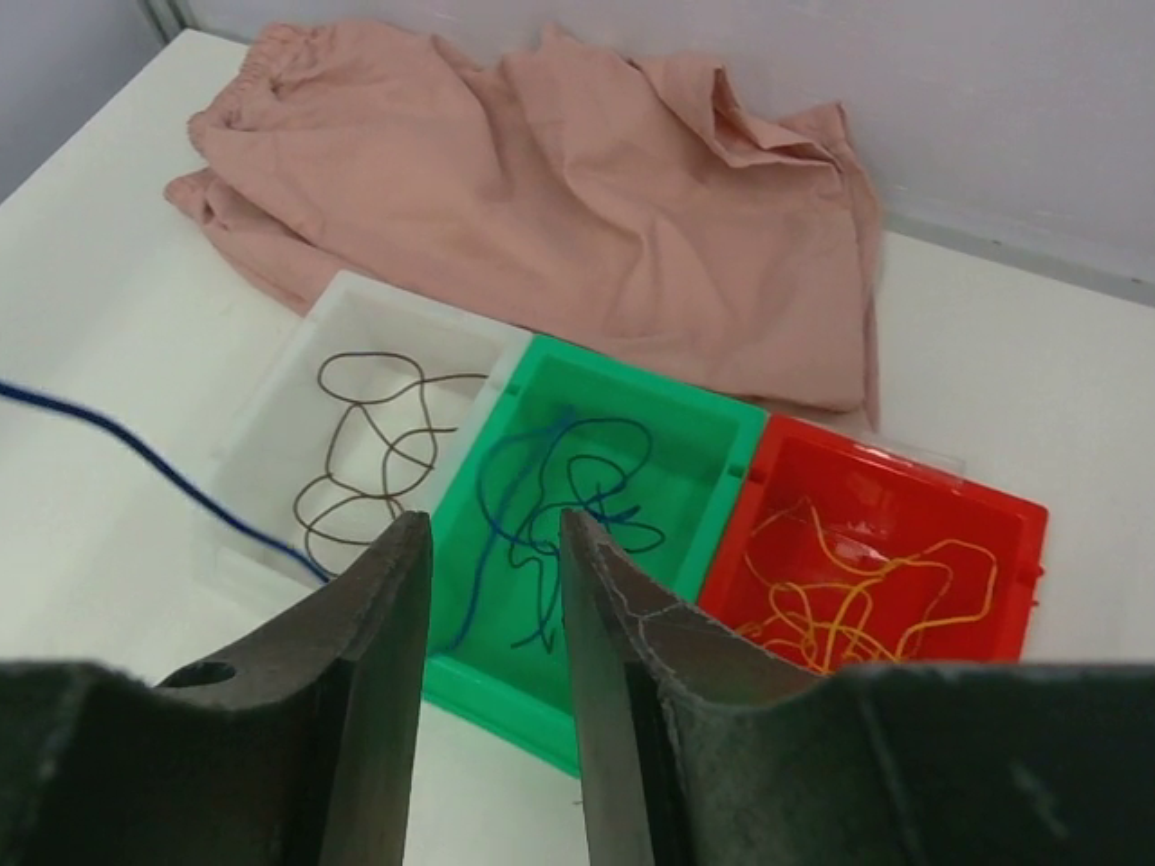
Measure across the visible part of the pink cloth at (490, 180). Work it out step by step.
Actual span ≈ 47.4 cm
Opposite edges: (190, 123), (878, 255)
Span in the image = √((878 - 190)² + (255 - 123)²) = 701 px
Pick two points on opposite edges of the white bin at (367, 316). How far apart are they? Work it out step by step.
Actual span ≈ 16.0 cm
Opposite edges: (288, 542), (434, 302)
Span in the image = √((434 - 288)² + (542 - 302)²) = 281 px
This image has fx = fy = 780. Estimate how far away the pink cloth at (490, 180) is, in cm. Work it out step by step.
Depth = focal length × actual span / span in the image = 780 × 47.4 / 701 = 52.7 cm
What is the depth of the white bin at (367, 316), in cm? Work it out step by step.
Depth = focal length × actual span / span in the image = 780 × 16.0 / 281 = 44.4 cm
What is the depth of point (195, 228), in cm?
57.6
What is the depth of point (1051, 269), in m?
0.48
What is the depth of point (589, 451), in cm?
44.6
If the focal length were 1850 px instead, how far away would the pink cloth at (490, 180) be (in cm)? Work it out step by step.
Depth = focal length × actual span / span in the image = 1850 × 47.4 / 701 = 125.1 cm
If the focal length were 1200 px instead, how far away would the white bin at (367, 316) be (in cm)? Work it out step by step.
Depth = focal length × actual span / span in the image = 1200 × 16.0 / 281 = 68.3 cm
